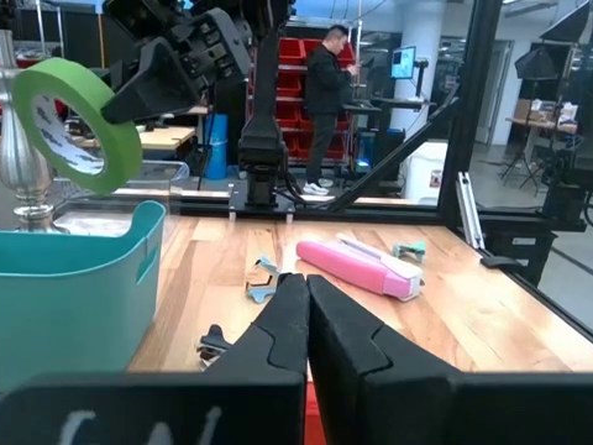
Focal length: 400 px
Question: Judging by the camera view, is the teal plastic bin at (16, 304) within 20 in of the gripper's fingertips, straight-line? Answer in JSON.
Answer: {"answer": true}

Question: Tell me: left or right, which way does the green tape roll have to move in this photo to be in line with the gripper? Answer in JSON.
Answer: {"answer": "right"}

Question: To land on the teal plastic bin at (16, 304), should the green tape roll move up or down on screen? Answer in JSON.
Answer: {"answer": "down"}

